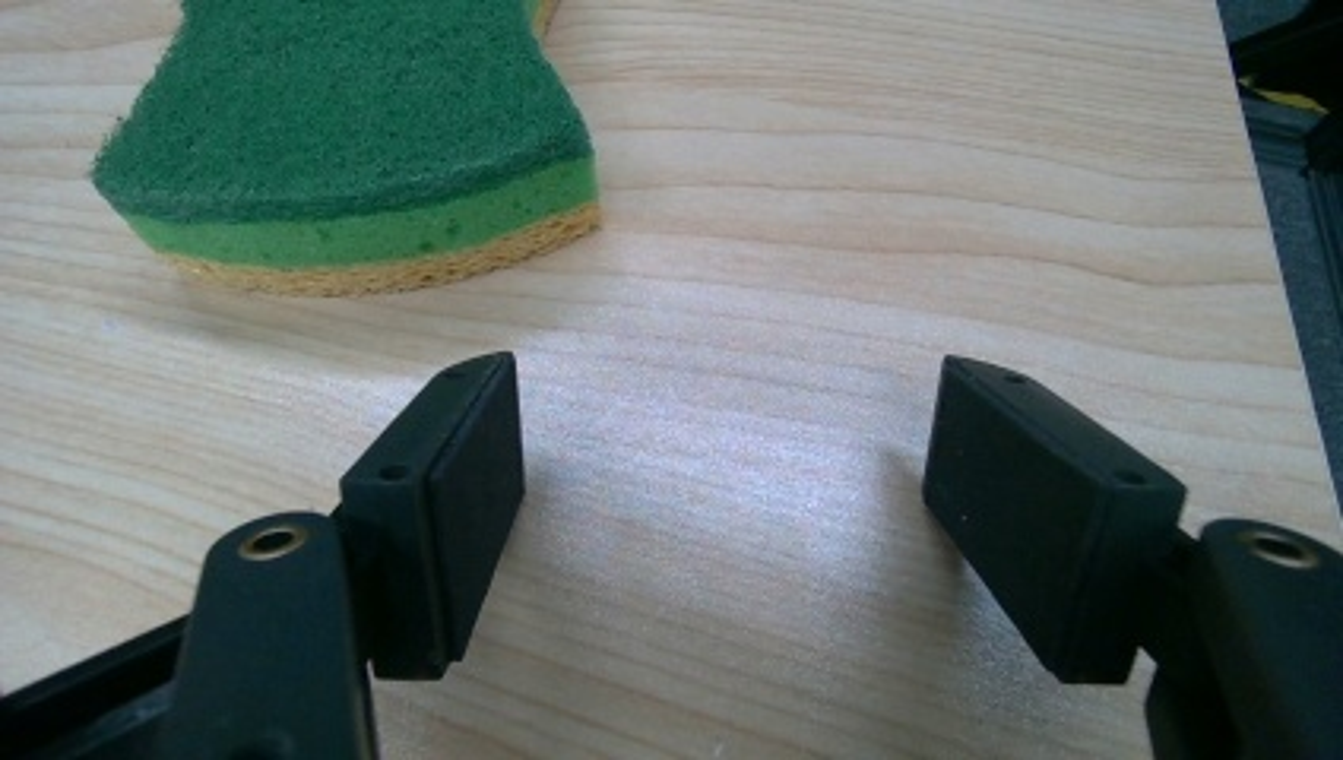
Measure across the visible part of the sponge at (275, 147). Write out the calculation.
Real span ≈ 7.4 cm
Endpoints: (106, 147), (590, 147)
Span in pixels = 590 - 106 = 484 px
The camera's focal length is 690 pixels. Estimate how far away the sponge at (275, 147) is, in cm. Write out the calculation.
Distance = focal length × real span / span in pixels = 690 × 7.4 / 484 = 10.5 cm
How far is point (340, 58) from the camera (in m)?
0.112
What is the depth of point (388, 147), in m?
0.105
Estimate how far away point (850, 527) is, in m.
0.106
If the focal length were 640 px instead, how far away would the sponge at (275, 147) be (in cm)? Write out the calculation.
Distance = focal length × real span / span in pixels = 640 × 7.4 / 484 = 9.8 cm
